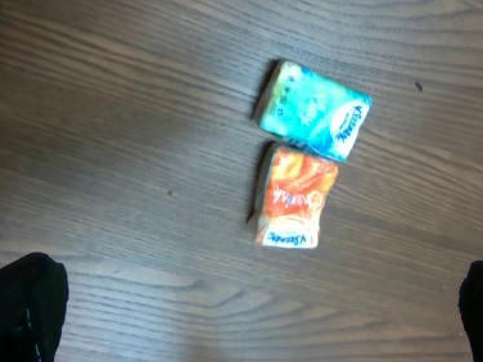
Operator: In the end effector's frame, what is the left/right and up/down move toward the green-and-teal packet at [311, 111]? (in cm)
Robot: 3.7 to the right / 4.7 down
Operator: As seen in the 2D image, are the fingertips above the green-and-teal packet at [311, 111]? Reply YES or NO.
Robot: NO
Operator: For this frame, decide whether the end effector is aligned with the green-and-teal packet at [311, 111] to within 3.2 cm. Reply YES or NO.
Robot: NO
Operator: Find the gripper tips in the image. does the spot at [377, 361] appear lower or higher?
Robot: lower
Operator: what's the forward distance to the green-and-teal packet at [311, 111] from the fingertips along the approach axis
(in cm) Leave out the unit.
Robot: 20.7
